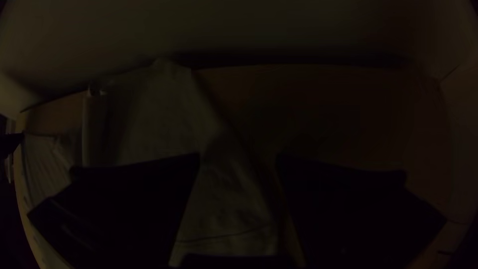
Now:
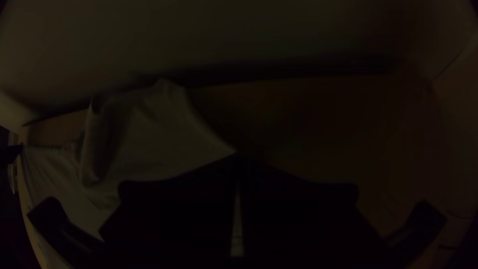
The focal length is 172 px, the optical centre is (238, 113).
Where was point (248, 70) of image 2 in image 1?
[277, 53]
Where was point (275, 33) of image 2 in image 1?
[310, 17]
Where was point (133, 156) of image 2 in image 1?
[151, 136]
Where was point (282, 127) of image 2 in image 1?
[318, 109]
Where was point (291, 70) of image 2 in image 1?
[318, 57]
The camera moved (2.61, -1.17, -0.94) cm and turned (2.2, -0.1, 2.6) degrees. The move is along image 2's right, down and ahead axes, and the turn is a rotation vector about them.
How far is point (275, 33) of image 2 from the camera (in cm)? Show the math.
In image 1: (310, 17)
Lens distortion: too large to triangulate
Estimated depth ≈ 13.1 cm
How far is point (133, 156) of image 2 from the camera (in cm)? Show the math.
In image 1: (151, 136)
Lens distortion: too large to triangulate
Estimated depth ≈ 12.2 cm
